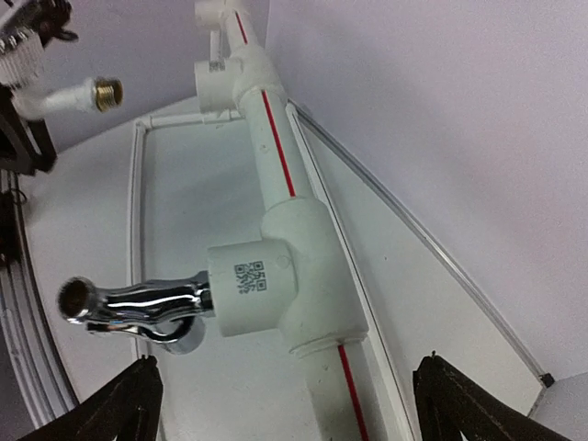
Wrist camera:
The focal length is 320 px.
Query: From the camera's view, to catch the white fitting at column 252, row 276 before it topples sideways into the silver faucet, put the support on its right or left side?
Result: Left.
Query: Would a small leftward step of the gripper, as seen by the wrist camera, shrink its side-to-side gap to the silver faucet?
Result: Yes.
